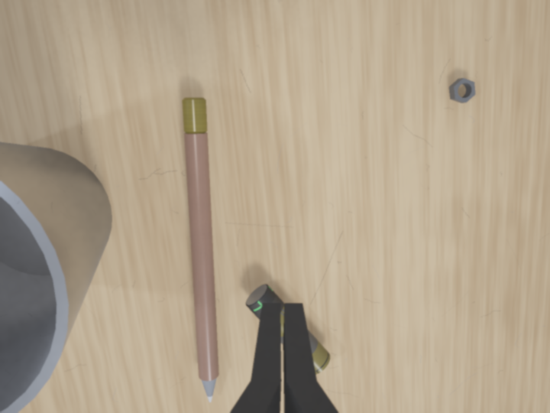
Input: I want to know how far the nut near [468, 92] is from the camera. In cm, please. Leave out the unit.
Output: 19.1
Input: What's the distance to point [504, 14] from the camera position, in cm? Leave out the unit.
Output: 18.7
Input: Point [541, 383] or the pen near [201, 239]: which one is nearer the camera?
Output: pen near [201, 239]
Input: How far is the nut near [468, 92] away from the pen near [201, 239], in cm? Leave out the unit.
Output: 13.8
